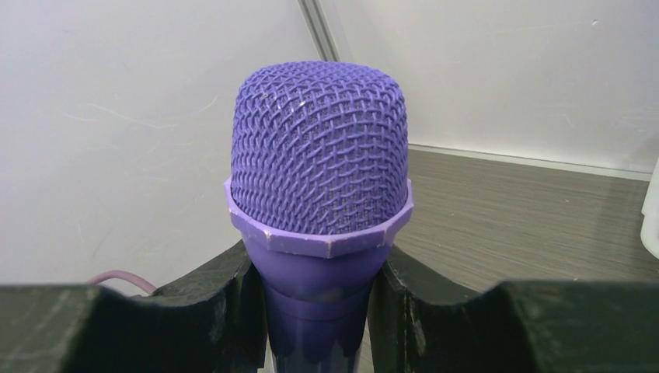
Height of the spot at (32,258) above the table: 0.276 m
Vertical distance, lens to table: 0.465 m
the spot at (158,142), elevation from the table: 0.302 m
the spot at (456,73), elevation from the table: 0.172 m
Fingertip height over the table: 0.366 m
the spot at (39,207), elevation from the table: 0.326 m
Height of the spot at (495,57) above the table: 0.196 m
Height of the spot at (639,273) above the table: 0.000 m
